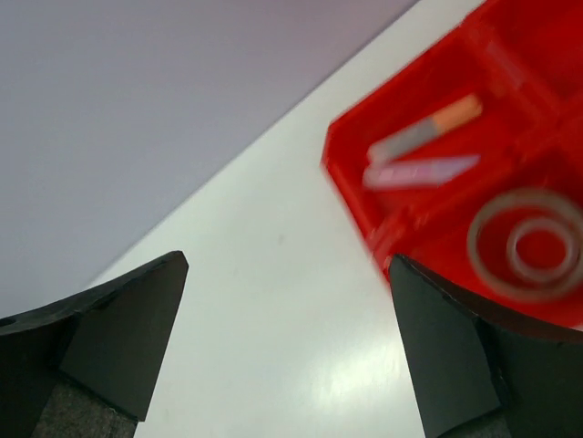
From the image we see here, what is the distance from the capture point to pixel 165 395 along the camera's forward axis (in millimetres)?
484

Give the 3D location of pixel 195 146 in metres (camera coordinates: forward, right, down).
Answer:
(0.440, -0.128, -0.086)

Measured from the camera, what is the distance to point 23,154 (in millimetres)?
348

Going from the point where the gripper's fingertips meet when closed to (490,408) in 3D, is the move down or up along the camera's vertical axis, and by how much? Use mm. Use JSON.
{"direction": "down", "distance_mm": 19}

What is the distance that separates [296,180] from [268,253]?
0.315 ft

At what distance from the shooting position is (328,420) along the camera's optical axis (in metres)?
0.365

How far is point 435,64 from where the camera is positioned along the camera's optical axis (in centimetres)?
30.2

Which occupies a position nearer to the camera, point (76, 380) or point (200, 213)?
point (76, 380)

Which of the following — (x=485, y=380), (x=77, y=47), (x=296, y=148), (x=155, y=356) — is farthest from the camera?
(x=296, y=148)

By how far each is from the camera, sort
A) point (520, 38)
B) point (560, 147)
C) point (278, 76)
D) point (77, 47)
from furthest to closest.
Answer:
point (278, 76) → point (520, 38) → point (77, 47) → point (560, 147)

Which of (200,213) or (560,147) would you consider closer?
(560,147)

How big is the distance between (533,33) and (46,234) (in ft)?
1.913

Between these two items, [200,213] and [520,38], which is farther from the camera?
[200,213]

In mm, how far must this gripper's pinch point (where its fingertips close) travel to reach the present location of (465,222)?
221

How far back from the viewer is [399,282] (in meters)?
0.136

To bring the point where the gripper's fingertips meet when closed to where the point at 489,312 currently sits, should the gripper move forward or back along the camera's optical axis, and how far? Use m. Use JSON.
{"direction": "back", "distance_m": 0.065}

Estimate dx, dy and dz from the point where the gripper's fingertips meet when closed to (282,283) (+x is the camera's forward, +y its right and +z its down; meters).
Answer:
(0.274, -0.014, 0.060)

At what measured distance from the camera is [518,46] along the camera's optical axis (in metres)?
0.324

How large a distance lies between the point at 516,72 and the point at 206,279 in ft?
1.350

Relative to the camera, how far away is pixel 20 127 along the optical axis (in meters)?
0.324

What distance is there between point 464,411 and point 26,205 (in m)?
0.475

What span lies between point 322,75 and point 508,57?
0.706ft

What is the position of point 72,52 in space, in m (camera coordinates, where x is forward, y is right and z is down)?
(0.291, -0.187, -0.135)

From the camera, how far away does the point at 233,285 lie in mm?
460

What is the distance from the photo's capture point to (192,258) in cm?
50.6

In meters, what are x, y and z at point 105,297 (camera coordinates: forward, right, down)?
(0.095, -0.052, 0.022)

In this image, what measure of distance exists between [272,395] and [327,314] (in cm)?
11.5
